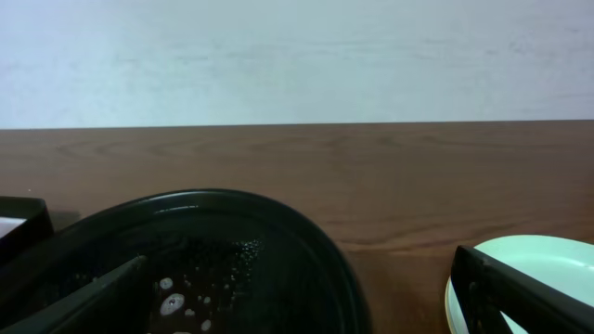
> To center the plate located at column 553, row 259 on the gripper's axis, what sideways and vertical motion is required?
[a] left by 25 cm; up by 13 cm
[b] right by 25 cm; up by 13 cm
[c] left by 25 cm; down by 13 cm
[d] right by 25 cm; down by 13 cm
d
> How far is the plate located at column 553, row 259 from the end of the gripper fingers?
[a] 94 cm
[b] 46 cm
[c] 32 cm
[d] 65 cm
c
